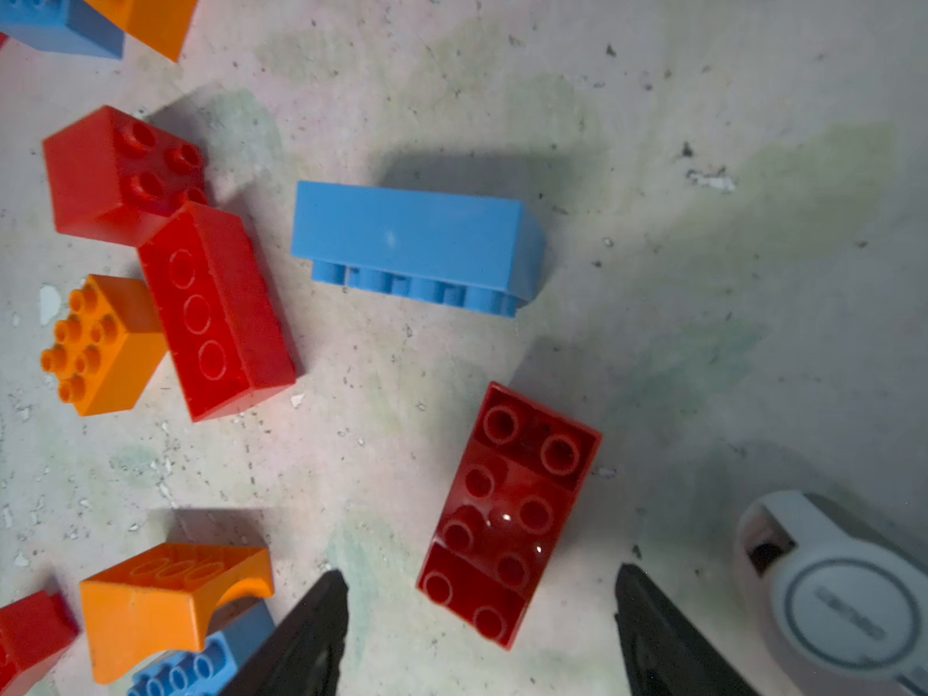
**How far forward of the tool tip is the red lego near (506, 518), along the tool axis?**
around 1.5 cm

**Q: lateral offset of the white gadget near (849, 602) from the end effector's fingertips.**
right 7.4 cm

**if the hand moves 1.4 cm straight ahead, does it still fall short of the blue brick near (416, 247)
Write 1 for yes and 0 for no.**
1

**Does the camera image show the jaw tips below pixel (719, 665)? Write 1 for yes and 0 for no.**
0

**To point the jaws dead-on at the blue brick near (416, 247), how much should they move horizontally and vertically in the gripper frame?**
left 1.5 cm / up 6.8 cm

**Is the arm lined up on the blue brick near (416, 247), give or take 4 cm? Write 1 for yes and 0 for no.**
0

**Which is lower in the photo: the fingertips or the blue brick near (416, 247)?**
the fingertips

